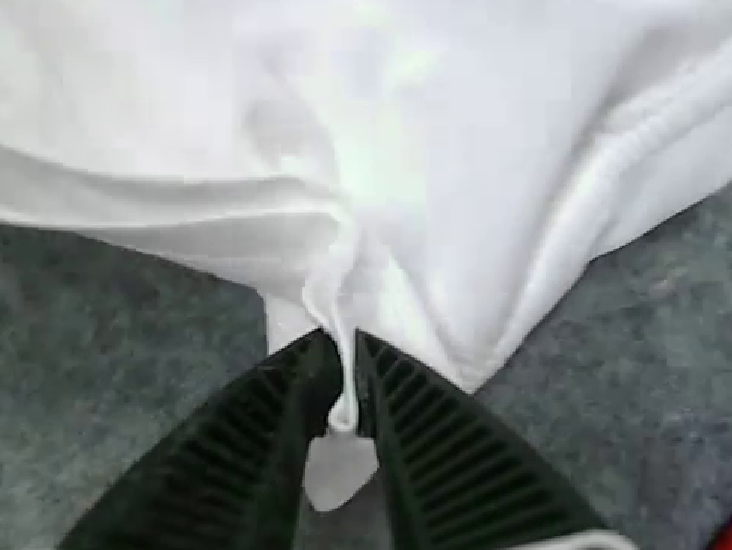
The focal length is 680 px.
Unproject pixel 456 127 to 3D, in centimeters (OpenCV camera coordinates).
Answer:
(2.1, -3.5, 15.9)

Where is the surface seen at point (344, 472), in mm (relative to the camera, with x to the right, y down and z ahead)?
(-4, 42, 149)

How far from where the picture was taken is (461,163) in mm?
158

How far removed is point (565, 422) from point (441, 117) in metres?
0.082

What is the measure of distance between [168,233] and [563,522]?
0.092 meters

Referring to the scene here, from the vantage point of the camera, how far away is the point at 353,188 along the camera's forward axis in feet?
0.495

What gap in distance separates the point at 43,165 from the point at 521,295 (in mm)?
105

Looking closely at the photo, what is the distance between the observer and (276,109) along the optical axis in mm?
150

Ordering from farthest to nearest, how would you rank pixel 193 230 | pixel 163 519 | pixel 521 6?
pixel 521 6 > pixel 193 230 > pixel 163 519

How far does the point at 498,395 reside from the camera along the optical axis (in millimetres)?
169

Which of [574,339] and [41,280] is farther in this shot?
[574,339]

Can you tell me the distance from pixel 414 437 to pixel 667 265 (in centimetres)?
11.0

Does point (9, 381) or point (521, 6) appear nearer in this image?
point (9, 381)

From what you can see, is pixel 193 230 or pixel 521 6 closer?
pixel 193 230

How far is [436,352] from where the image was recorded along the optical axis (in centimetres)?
14.6

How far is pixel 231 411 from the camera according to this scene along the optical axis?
4.28 inches

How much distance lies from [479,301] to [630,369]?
0.055 metres

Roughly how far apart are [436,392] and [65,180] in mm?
84

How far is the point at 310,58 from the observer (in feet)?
0.509

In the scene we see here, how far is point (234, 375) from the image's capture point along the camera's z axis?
153 millimetres

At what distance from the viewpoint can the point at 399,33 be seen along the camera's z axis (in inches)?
6.32

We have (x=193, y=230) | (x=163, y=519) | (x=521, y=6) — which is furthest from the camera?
(x=521, y=6)

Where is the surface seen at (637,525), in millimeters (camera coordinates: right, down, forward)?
(70, 65, 177)
